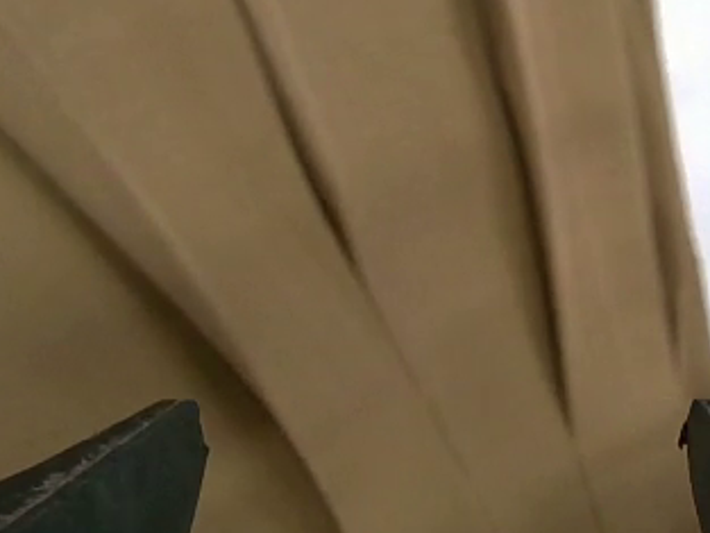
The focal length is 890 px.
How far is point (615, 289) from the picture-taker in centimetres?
30.0

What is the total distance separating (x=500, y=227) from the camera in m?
0.28

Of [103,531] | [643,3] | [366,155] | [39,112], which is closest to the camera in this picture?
[103,531]

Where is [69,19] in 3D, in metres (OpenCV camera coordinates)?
(-0.070, -0.061, 0.234)

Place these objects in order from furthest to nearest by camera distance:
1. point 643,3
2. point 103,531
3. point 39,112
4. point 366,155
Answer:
1. point 643,3
2. point 366,155
3. point 39,112
4. point 103,531

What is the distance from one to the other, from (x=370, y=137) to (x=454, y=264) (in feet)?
0.15

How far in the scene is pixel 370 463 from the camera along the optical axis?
26.0 centimetres

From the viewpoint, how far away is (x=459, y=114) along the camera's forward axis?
277 millimetres

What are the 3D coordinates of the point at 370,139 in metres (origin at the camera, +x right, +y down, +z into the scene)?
(0.005, -0.037, 0.264)

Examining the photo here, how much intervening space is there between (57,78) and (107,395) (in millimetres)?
79

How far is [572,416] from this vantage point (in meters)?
0.29

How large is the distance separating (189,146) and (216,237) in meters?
0.03

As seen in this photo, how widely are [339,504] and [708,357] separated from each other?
16.2cm

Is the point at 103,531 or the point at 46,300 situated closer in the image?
the point at 103,531

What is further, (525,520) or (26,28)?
(525,520)

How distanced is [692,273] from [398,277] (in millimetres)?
129

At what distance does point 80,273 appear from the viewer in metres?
0.23

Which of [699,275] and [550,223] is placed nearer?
[550,223]

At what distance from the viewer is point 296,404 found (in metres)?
0.25

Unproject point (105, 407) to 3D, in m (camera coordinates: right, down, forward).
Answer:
(-0.062, 0.036, 0.233)

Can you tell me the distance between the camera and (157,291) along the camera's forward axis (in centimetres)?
23.7

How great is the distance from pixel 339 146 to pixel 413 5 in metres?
0.05

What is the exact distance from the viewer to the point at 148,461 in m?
0.13
